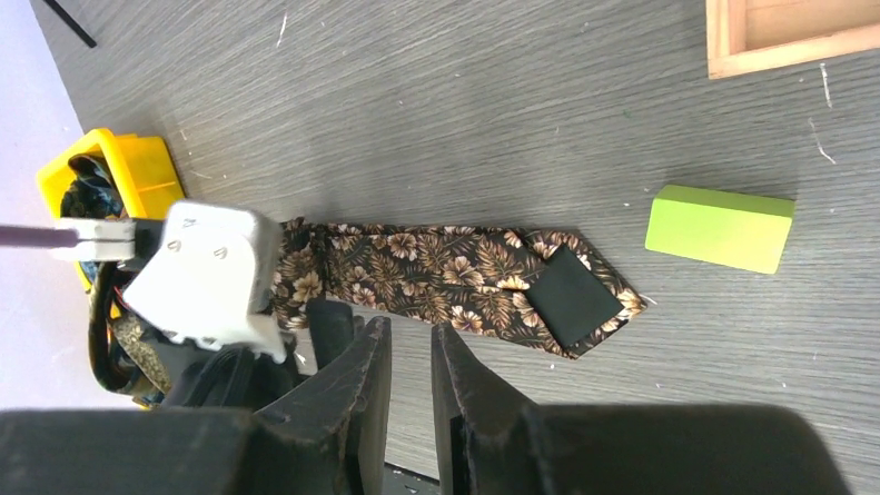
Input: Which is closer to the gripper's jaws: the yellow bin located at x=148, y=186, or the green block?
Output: the green block
